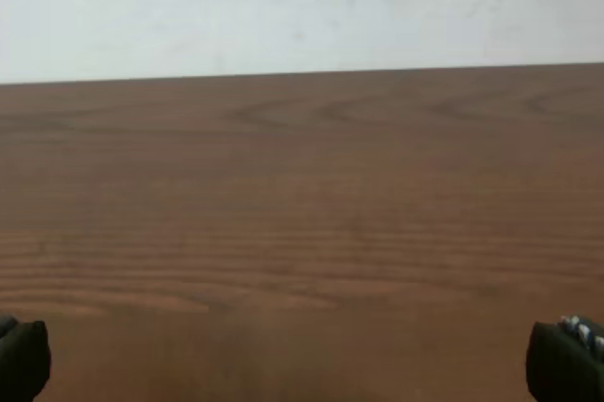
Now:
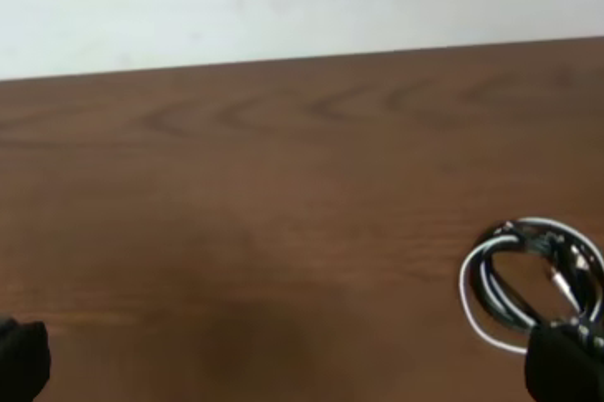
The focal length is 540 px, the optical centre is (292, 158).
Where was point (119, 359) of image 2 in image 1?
[169, 353]
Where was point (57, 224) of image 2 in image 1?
[117, 200]
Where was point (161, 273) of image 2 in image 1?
[239, 256]
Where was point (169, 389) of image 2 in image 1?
[237, 399]
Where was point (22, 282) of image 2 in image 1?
[61, 253]
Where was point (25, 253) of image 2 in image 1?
[72, 226]
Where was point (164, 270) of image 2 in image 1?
[244, 253]
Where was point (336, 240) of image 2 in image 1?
[482, 235]
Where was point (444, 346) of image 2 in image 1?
out of view
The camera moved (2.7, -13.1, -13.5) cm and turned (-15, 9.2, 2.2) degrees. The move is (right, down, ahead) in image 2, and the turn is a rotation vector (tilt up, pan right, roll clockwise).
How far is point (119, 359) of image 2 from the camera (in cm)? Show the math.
Same point in image 1: (169, 353)
Lens distortion: small
Corrected for the turn = (169, 353) rotated by (15, -9.2, -2.2) degrees = (88, 215)
Parallax in y = 215 − 359 = -144 px
Pixels from centre = 215 − 158 = 57 px
Depth = (focal length × move down − pixels from centre × move ahead) / parallax = (540 × (-13.1) − 57 × (-13.5)) / (-144) = (-7074 − (-769.5)) / (-144) = -6304.5 / (-144) = 43.8 cm
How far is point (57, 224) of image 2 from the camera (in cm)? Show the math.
Same point in image 1: (117, 200)
Lens distortion: small
Corrected for the turn = (117, 200) rotated by (15, -9.2, -2.2) degrees = (11, 64)
Parallax in y = 64 − 224 = -160 px
Pixels from centre = 64 − 158 = -94 px
Depth = (focal length × move down − pixels from centre × move ahead) / parallax = (540 × (-13.1) − (-94) × (-13.5)) / (-160) = (-7074 − 1269) / (-160) = -8343 / (-160) = 52.1 cm
